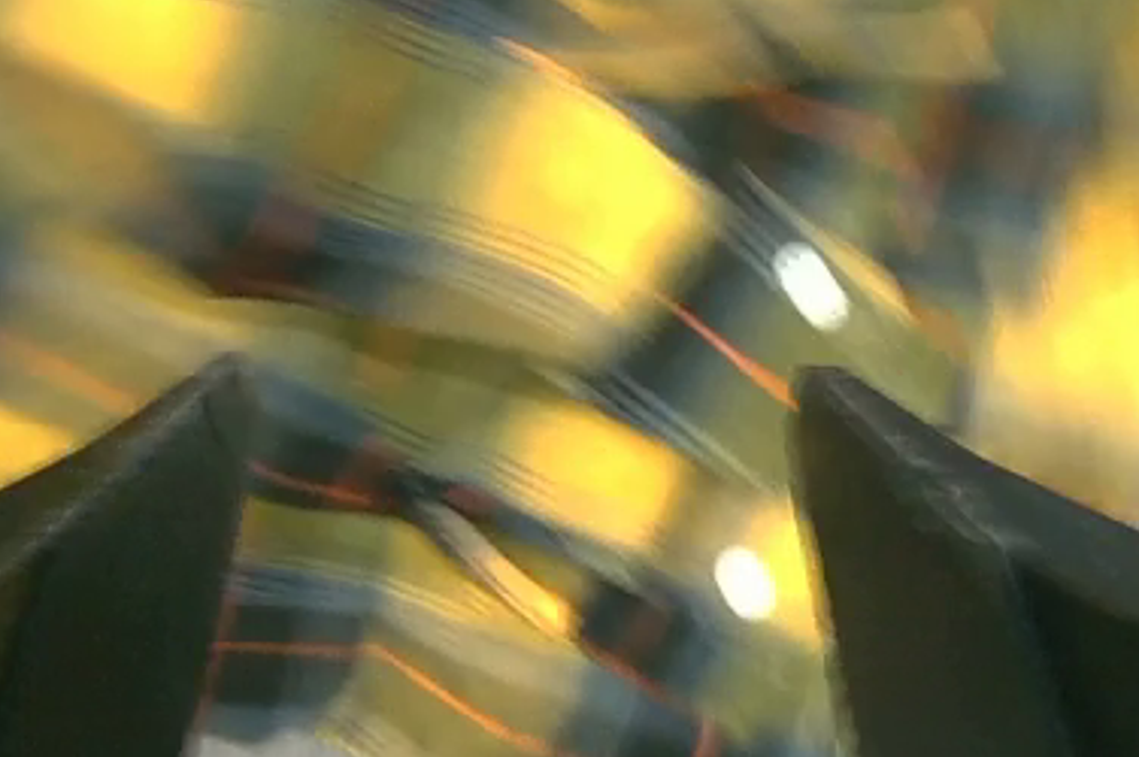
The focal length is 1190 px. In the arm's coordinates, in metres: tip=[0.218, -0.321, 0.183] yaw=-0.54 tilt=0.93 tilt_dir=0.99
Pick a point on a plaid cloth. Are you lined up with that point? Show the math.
Plaid cloth: at (534, 77)
Going straight down, the gripper lands at: (504, 339)
Offset right in the image ≈ 0.006 m
Offset up in the image ≈ 0.063 m
Image right, in the arm's axes = (cos(yaw), sin(yaw)) = (cos(-0.54), sin(-0.54)) = (0.858, -0.514)
Image up, in the arm's axes = (-sin(yaw), cos(yaw)) = (0.514, 0.858)
Move = offset right × image right + offset up × image up = 0.006 × (0.858, -0.514) + 0.063 × (0.514, 0.858) = (0.038, 0.051) m
Target = tip + move = (0.218, -0.321) + (0.038, 0.051) = (0.256, -0.270) m
Distance to move = √(0.038² + 0.051²) = 0.064 m
Lined up (within 0.02 m)? 0.064 ≥ 0.02, so no
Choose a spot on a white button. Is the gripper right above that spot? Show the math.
White button: at (804, 274)
Going straight down, the gripper lands at: (504, 339)
Offset right in the image ≈ 0.078 m
Offset up in the image ≈ 0.016 m
Image right, in the arm's axes = (cos(yaw), sin(yaw)) = (cos(-0.54), sin(-0.54)) = (0.858, -0.514)
Image up, in the arm's axes = (-sin(yaw), cos(yaw)) = (0.514, 0.858)
Move = offset right × image right + offset up × image up = 0.078 × (0.858, -0.514) + 0.016 × (0.514, 0.858) = (0.075, -0.026) m
Target = tip + move = (0.218, -0.321) + (0.075, -0.026) = (0.293, -0.347) m
Distance to move = √(0.075² + (-0.026)²) = 0.079 m
Lined up (within 0.02 m)? 0.079 ≥ 0.02, so no
